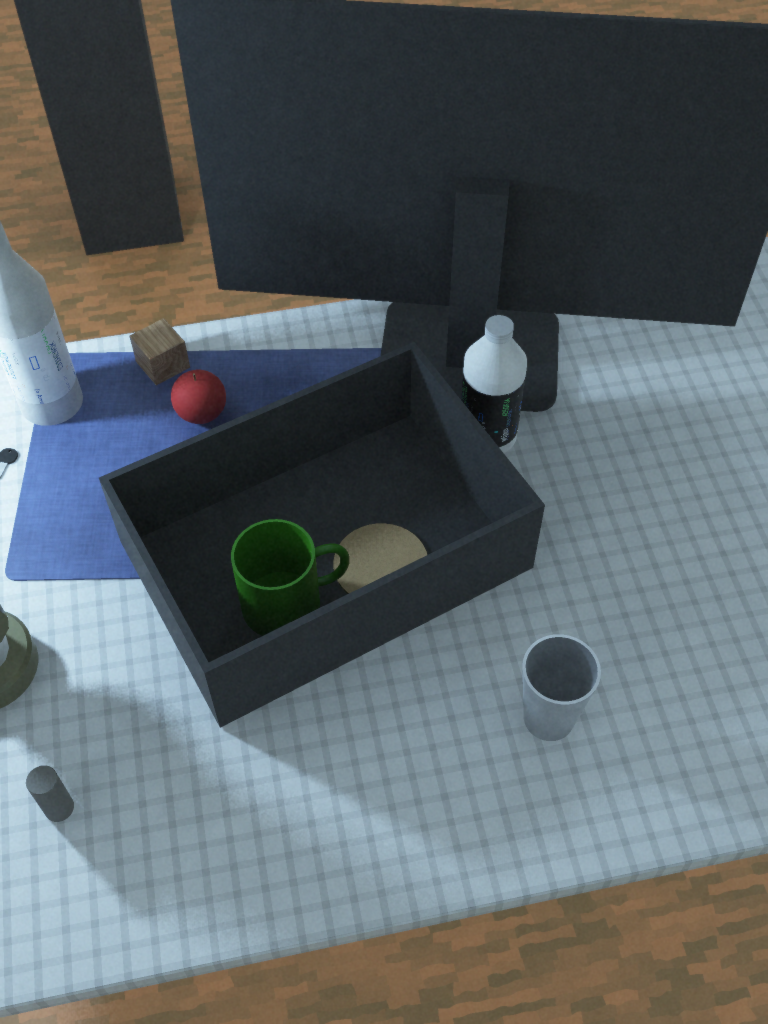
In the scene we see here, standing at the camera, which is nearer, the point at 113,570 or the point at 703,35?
the point at 703,35

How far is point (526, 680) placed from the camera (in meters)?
1.088

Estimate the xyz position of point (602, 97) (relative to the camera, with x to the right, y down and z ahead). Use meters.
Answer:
(0.213, -0.404, 1.137)

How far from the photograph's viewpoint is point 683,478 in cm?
135.5

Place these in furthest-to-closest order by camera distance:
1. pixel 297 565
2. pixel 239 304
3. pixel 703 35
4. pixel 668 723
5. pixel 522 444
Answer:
pixel 239 304, pixel 522 444, pixel 297 565, pixel 668 723, pixel 703 35

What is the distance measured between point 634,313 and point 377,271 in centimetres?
30.5

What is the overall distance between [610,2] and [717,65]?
2.632 metres

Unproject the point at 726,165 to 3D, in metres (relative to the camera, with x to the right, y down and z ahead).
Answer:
(0.348, -0.352, 1.186)

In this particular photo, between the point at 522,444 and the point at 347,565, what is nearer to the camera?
the point at 347,565

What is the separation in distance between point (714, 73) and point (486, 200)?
25.3 centimetres

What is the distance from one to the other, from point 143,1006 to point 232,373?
1.066 m

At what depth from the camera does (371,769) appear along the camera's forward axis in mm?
1152

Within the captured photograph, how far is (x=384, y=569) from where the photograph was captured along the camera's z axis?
1274 mm

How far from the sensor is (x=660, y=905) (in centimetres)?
195.1

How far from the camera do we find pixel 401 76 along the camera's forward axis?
3.745 ft

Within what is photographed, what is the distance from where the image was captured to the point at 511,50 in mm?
1106

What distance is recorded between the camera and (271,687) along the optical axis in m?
1.169
